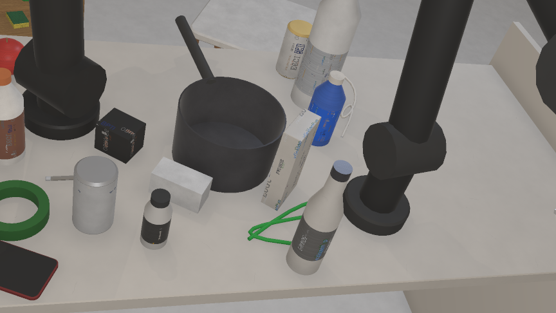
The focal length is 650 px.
I want the one farther from the camera, the bottle at (4, 120) or the can at (293, 48).
Answer: the can
I want the one farther from the camera, the surface at (324, 15) or the surface at (4, 278).
Answer: the surface at (324, 15)
I want the one farther from the camera, the surface at (103, 228) or the surface at (491, 286).
Answer: the surface at (491, 286)
I want the one farther from the camera, the surface at (476, 189) or the surface at (529, 120).
Answer: the surface at (529, 120)
Please estimate how far the bottle at (4, 120) lies from the surface at (329, 280). [feet]
Answer: about 1.9 ft
